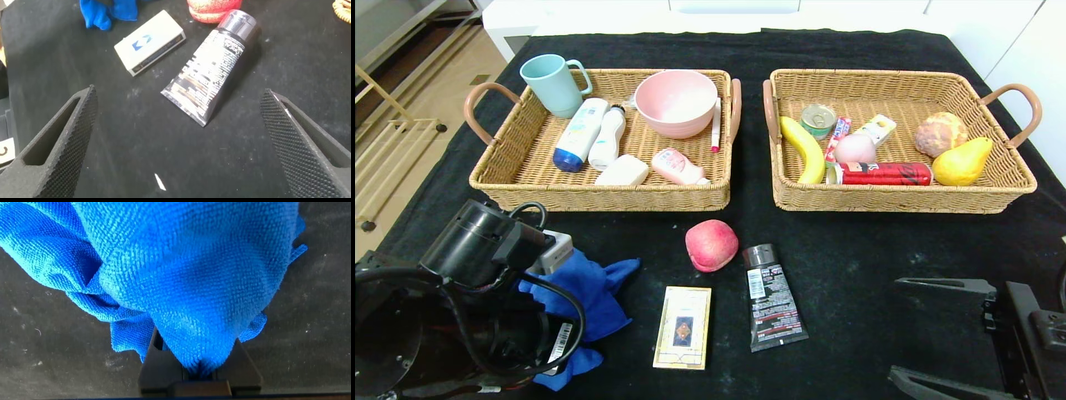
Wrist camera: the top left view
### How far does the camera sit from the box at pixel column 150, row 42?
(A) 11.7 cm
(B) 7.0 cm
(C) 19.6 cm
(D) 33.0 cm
D

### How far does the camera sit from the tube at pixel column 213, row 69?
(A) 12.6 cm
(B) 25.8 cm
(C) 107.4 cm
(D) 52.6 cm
B

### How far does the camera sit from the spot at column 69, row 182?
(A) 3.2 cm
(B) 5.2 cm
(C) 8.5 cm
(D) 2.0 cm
C

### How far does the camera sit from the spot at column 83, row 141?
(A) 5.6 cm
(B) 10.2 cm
B

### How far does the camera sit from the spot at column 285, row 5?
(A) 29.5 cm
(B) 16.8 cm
A

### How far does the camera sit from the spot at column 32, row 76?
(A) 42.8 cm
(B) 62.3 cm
A

